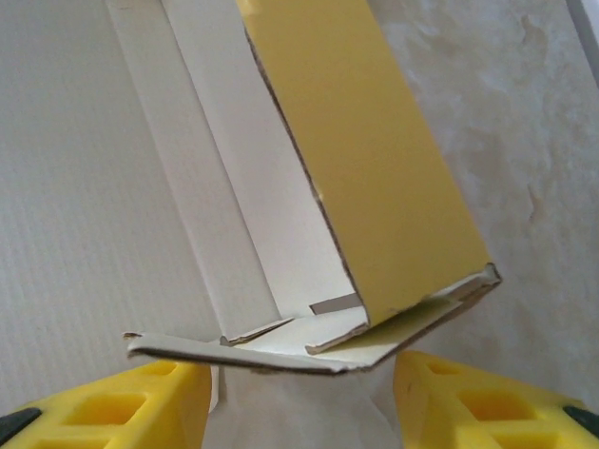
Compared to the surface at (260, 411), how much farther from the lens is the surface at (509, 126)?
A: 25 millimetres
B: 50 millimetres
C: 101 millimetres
C
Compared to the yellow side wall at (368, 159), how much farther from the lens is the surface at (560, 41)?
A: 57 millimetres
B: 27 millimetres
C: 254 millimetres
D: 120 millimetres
C
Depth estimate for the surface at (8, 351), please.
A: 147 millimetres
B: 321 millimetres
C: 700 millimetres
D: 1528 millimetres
A
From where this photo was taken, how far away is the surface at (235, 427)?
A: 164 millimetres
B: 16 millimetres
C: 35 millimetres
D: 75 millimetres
A
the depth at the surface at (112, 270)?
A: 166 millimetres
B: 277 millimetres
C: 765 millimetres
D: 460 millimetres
A
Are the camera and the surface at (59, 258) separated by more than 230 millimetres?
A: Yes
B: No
B
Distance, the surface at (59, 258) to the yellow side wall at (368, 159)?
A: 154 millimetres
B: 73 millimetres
A
